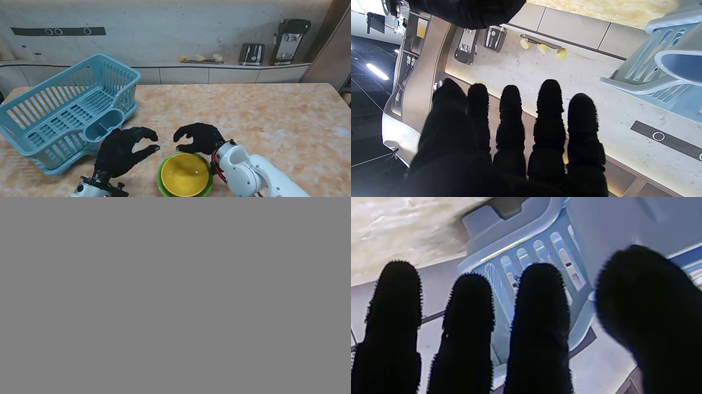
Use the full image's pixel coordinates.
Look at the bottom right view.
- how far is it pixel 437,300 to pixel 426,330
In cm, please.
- 6 cm
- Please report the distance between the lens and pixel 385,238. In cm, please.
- 38 cm
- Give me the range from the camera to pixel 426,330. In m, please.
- 0.58 m
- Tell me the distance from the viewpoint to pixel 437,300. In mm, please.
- 616 mm
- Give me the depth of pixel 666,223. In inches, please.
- 12 in
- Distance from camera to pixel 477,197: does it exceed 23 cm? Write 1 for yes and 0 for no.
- 1
